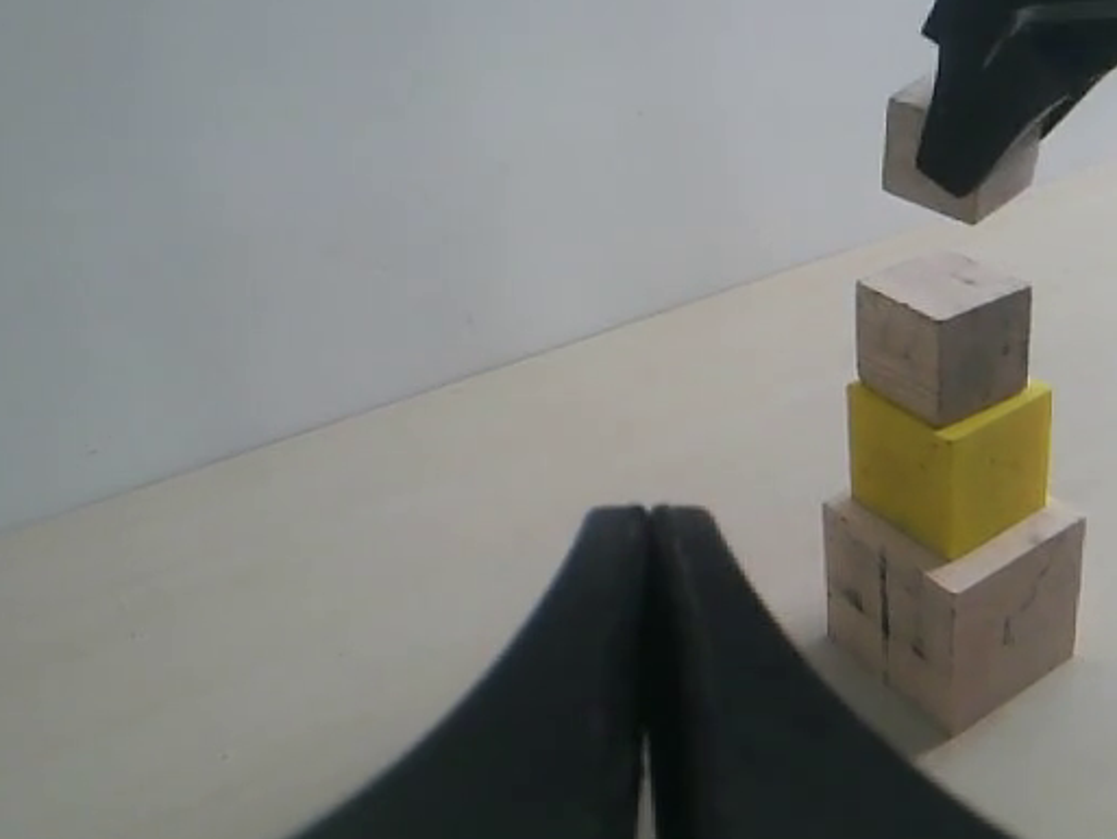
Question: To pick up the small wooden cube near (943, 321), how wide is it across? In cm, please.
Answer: 6.8

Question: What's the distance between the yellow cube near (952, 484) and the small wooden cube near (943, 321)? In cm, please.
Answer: 7.1

